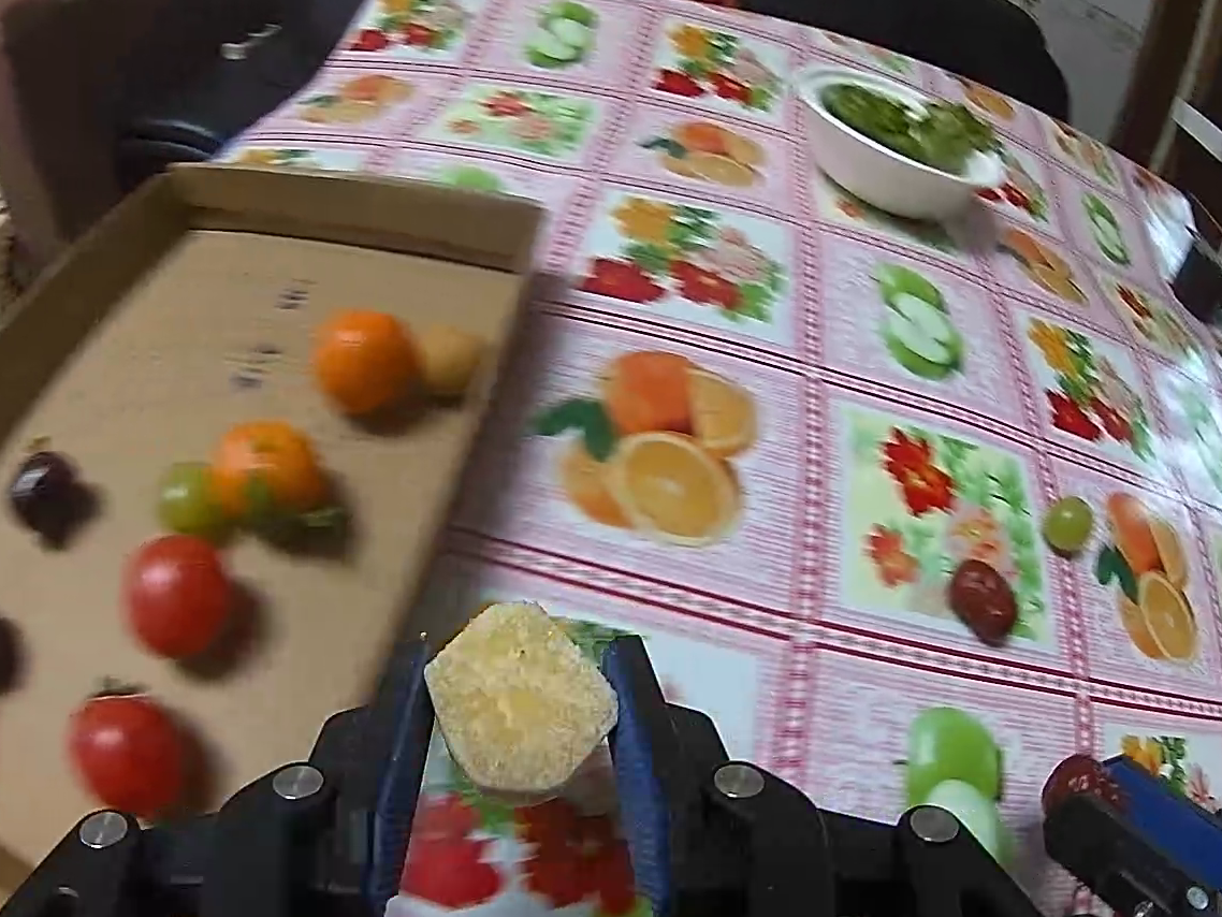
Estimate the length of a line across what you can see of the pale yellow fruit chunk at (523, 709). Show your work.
Physical size ≈ 3.0 cm
Edge pixels: (454, 637), (579, 769)
Size in pixels = sqrt((579 - 454)^2 + (769 - 637)^2) = 182 px
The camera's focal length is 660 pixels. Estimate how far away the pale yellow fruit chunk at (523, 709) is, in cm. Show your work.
Depth = focal length * physical size / size in pixels = 660 * 3.0 / 182 = 10.9 cm
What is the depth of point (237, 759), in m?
0.160
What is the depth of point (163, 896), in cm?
6.2
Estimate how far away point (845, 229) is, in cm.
32.6
